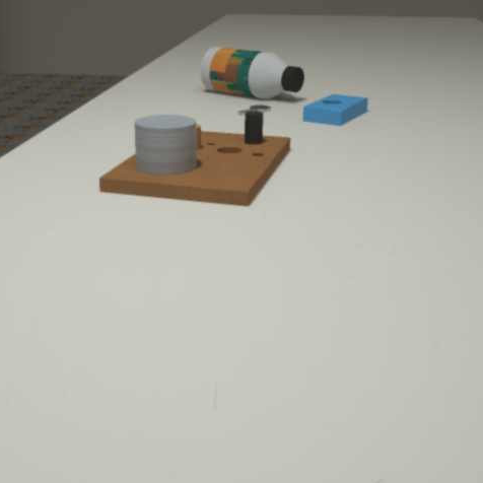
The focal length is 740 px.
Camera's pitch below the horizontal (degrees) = 22
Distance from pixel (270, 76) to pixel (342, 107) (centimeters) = 12.4
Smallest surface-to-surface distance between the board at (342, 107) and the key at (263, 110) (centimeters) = 5.3
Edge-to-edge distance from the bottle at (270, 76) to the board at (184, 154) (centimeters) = 20.2
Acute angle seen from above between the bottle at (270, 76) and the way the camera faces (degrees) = 52
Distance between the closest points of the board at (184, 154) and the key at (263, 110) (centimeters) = 13.1
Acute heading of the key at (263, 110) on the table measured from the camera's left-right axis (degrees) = 46
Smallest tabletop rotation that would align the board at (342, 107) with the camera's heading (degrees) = 28
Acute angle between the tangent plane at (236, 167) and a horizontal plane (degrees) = 0
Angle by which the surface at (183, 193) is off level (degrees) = 90
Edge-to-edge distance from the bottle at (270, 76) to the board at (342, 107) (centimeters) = 4.6
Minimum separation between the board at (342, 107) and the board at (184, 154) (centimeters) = 11.5
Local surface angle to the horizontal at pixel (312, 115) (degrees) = 90
